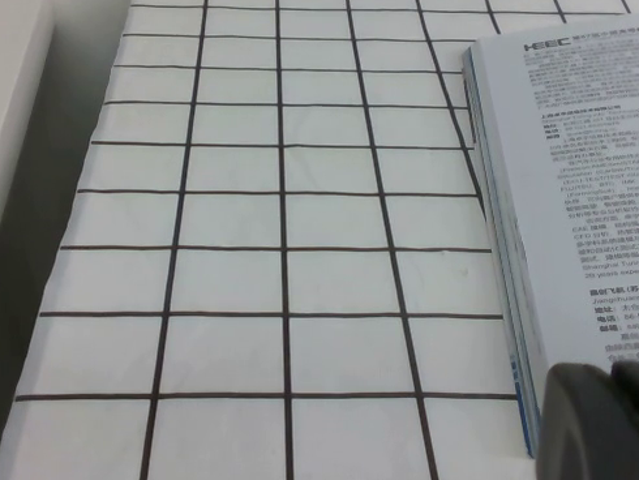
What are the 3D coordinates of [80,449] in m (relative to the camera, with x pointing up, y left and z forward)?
(-0.076, 0.087, 0.287)

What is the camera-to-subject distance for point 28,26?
0.517 metres

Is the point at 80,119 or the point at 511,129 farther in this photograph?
the point at 80,119

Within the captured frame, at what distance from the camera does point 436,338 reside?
33.9 cm

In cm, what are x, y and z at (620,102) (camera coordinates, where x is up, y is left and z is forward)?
(7.2, -15.7, 41.8)

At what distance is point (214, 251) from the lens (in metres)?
0.370

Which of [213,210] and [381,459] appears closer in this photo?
[381,459]

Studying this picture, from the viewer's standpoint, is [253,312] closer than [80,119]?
Yes

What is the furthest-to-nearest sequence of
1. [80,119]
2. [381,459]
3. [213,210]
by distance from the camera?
1. [80,119]
2. [213,210]
3. [381,459]

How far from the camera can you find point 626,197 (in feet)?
1.206

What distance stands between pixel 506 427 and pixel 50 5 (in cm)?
43.9

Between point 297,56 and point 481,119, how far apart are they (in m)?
0.132

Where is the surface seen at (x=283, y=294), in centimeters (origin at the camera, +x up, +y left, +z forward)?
(-2.4, 1.6, 35.2)

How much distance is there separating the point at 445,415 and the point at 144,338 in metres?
0.126

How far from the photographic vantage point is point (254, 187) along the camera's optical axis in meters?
0.407

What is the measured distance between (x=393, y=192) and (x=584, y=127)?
103 mm

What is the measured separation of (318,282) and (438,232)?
0.231ft

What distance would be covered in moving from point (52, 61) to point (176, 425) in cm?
40.2

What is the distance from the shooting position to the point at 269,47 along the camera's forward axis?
1.696 feet

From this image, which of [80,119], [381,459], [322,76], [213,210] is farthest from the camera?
[80,119]

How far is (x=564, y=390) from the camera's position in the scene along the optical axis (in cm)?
10.5

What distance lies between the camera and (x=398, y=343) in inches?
13.20

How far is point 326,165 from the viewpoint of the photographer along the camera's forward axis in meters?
0.425
